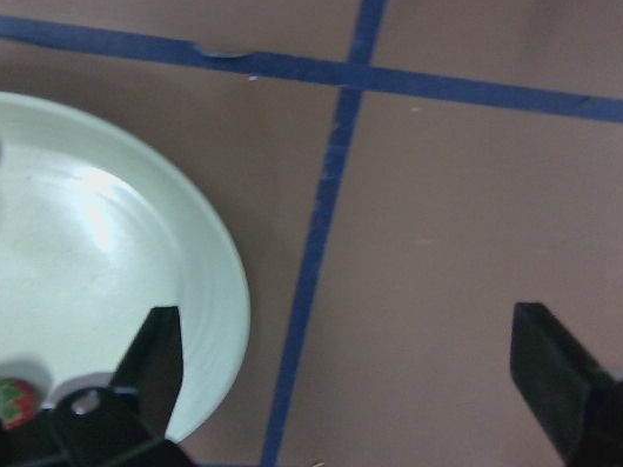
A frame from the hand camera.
Operator: How far is the plate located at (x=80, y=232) beyond where the jaws currently end, along the gripper axis?
Robot: 74 millimetres
Operator: In this wrist-cam shot, is the plate on the left or the right side of the fingers?
Robot: left
Operator: In the wrist-mounted camera's picture, how far above or below the tool's aim does the plate appear?
Robot: up 2 millimetres
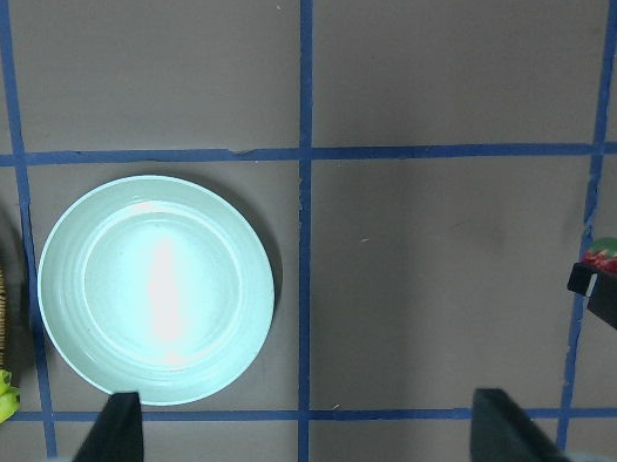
Operator: How far is the plate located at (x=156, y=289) beyond where the jaws currently end, along the gripper axis?
Robot: 310 millimetres
Operator: In this wrist-cam shot, is the plate on the left or the right side of the fingers?
Robot: left
